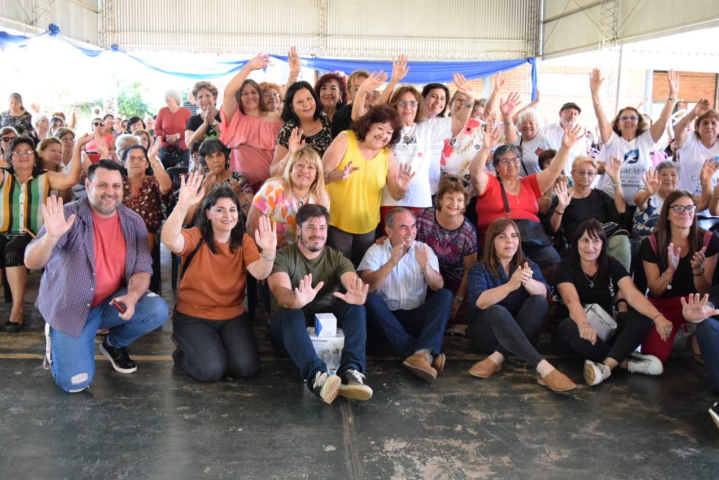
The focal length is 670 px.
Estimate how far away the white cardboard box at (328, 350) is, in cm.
339.6
